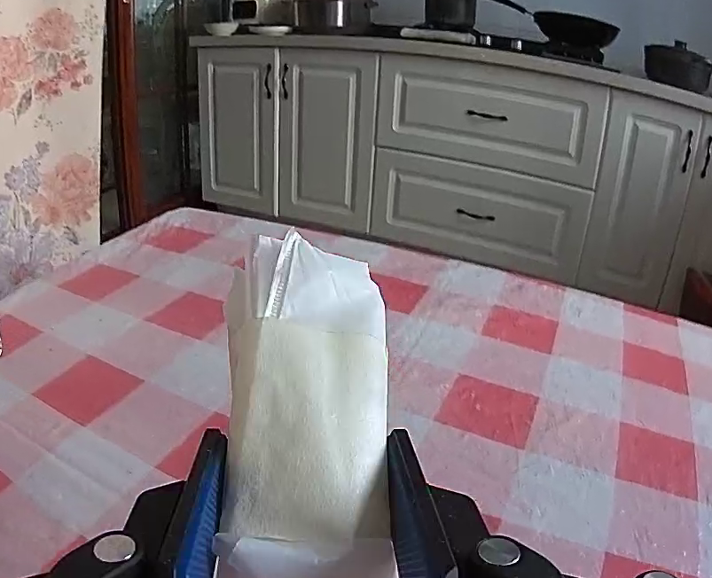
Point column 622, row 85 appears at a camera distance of 1.4 m.
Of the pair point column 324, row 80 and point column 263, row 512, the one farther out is point column 324, row 80.
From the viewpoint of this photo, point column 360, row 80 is 1.7 m away.
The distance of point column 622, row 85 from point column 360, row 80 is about 0.8 m.
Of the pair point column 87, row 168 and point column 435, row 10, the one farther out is point column 435, row 10.
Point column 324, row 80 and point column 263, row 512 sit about 1.9 m from each other.
